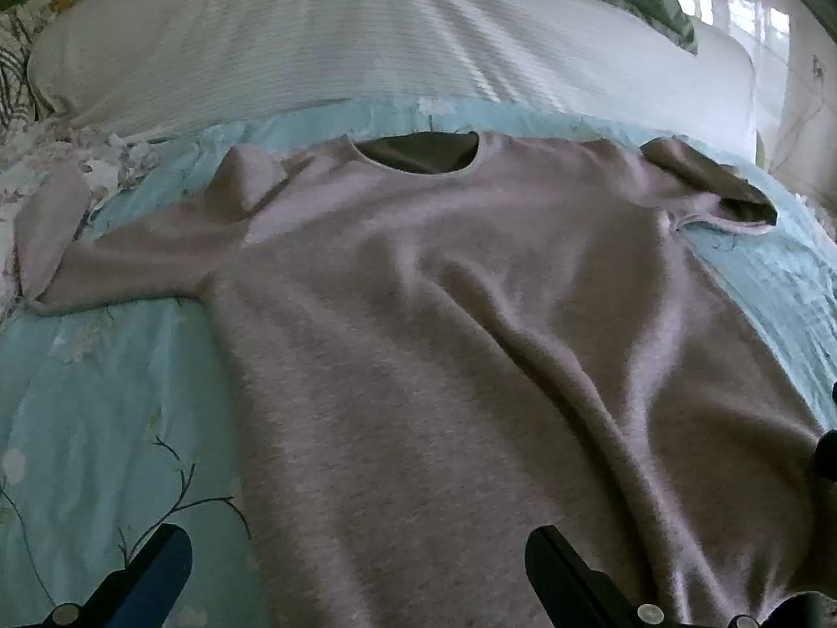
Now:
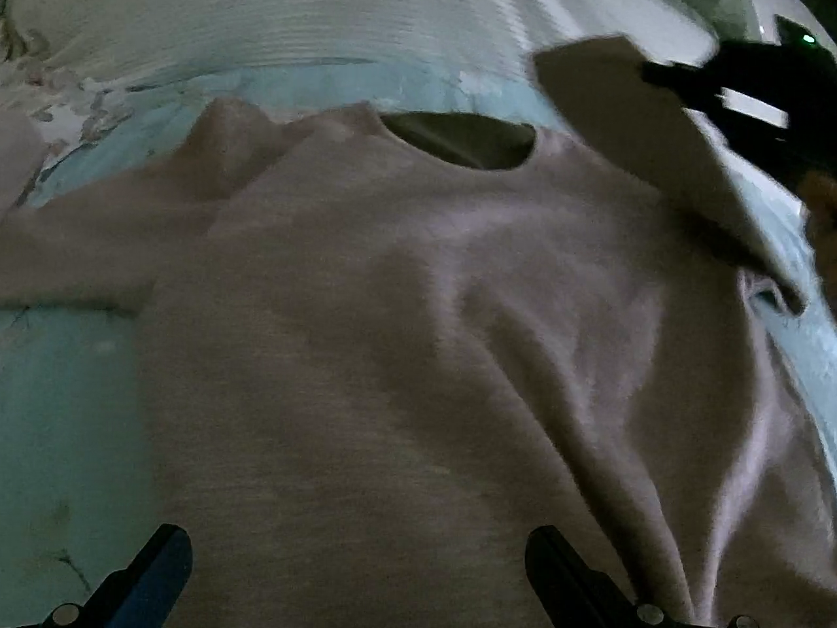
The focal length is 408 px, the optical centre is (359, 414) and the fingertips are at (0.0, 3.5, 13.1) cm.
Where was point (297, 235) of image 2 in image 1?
[306, 235]
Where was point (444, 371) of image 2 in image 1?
[412, 303]
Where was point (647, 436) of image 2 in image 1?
[568, 328]
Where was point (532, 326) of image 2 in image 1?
[472, 271]
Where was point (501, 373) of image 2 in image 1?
[450, 300]
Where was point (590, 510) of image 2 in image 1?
[523, 374]
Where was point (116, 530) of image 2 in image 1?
[208, 455]
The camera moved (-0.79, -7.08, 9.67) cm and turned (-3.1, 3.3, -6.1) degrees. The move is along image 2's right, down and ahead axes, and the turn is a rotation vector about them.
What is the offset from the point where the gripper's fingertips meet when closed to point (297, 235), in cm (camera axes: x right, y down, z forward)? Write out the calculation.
Same point in image 1: (306, 235)
Lens distortion: too large to triangulate
Depth ~ 21.6 cm
Right of the camera ~ -3.6 cm
Down from the camera ~ -10.3 cm
From the fingertips = (right, down, depth) - fingertips = (-3.6, -10.3, 21.6) - (0.0, 3.5, 13.1) = (-3.6, -13.8, 8.5) cm
Between the fingers? no
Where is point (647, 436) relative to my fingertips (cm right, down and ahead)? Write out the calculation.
Same point in image 1: (568, 328)
Lens distortion: too large to triangulate
Depth ~ 15.5 cm
Right of the camera ~ 13.4 cm
Down from the camera ~ 1.0 cm
From the fingertips = (right, down, depth) - fingertips = (13.4, 1.0, 15.5) - (0.0, 3.5, 13.1) = (13.4, -2.5, 2.4) cm
Between the fingers? no
